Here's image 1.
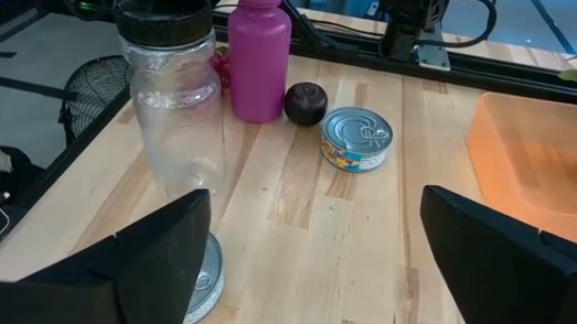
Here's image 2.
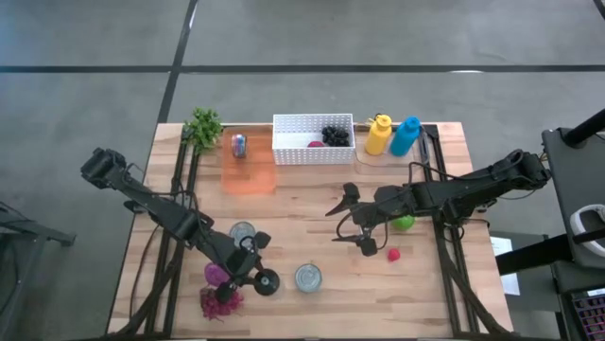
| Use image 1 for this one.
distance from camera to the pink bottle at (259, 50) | 393 millimetres. |
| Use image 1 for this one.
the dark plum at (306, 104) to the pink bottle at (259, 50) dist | 90 millimetres. |
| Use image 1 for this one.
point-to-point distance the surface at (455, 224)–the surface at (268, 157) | 349 millimetres. |
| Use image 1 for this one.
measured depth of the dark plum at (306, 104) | 444 millimetres. |
